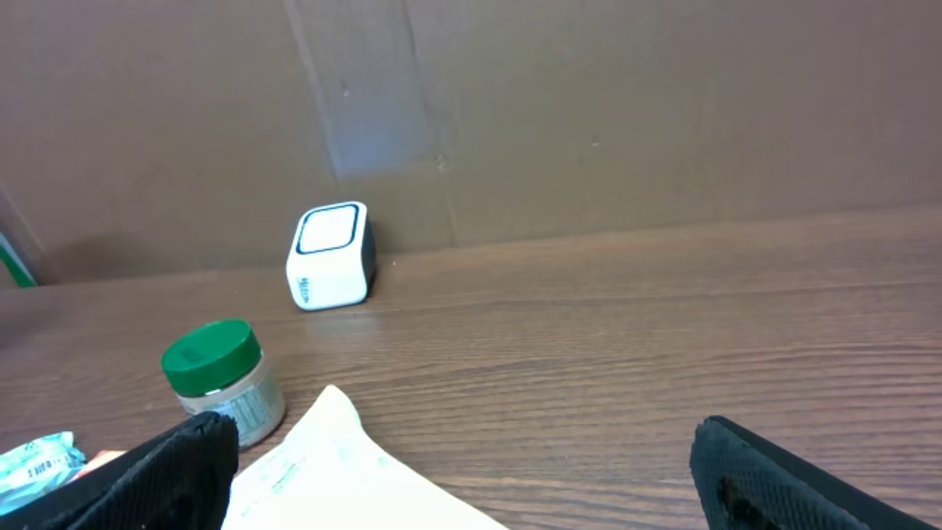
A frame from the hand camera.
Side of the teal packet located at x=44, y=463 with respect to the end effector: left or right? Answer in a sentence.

From the hand's current position, the teal packet located at x=44, y=463 is to the left.

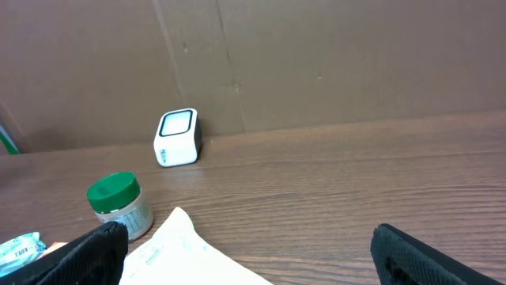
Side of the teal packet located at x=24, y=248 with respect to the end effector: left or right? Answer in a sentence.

From the hand's current position, the teal packet located at x=24, y=248 is to the left.

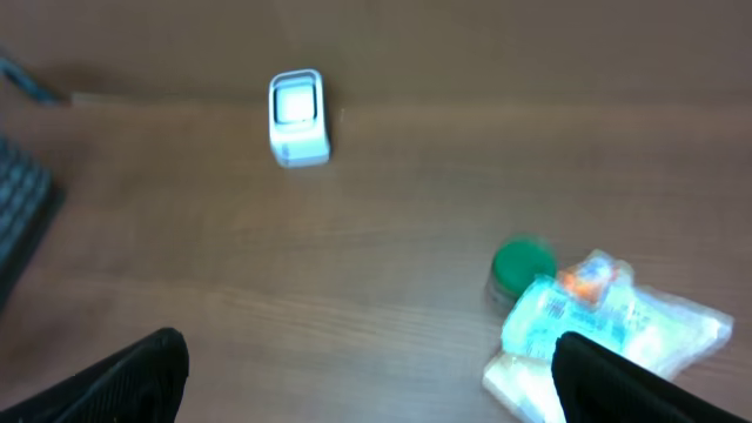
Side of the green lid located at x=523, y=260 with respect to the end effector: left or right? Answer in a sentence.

From the hand's current position, the green lid located at x=523, y=260 is to the right.

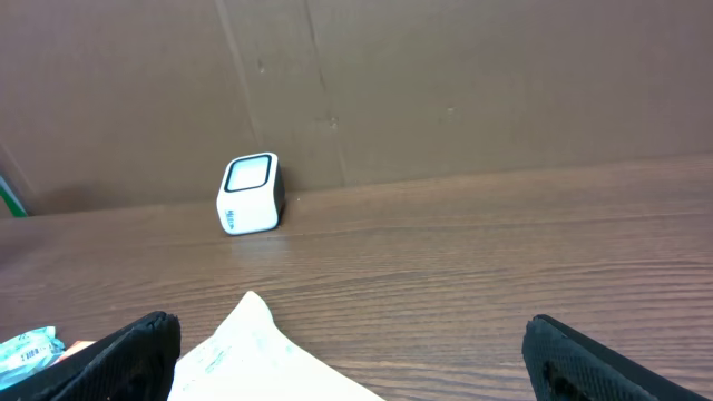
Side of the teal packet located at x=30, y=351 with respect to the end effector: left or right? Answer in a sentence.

From the hand's current position, the teal packet located at x=30, y=351 is to the left.

